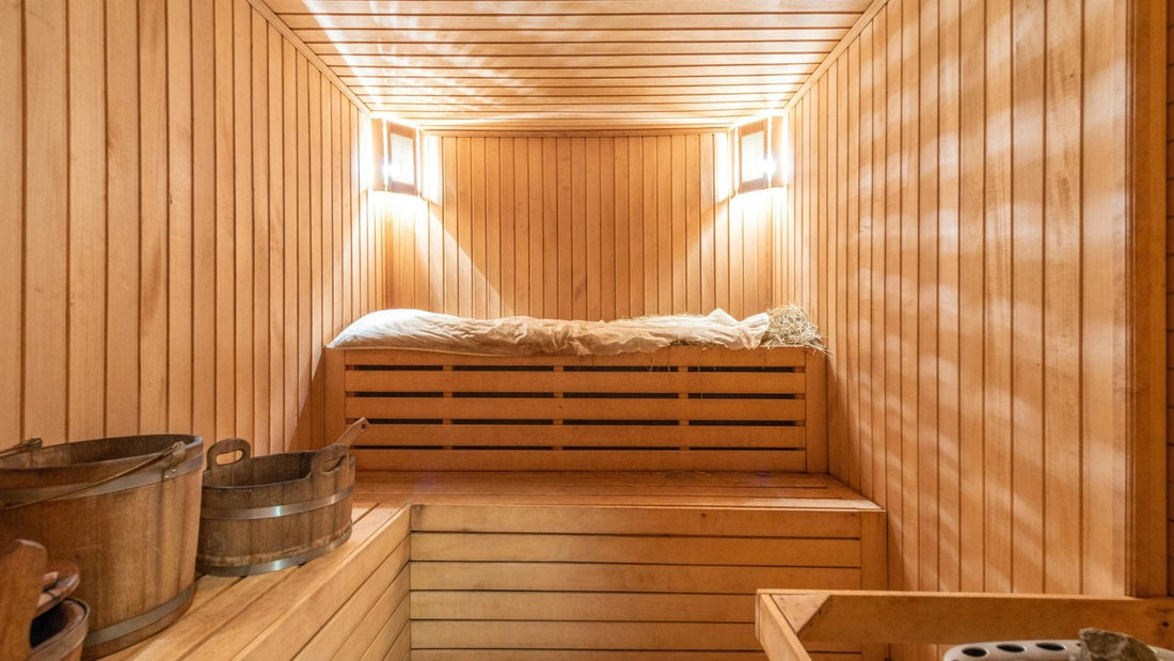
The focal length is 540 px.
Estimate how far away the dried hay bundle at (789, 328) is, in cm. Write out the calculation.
Opposite edges: (760, 344), (825, 345)
Actual span ≈ 34.9 cm
Span in pixels = √((825 - 760)² + (345 - 344)²) = 65 px
Depth = focal length · actual span / span in pixels = 540 · 34.9 / 65 = 289.9 cm
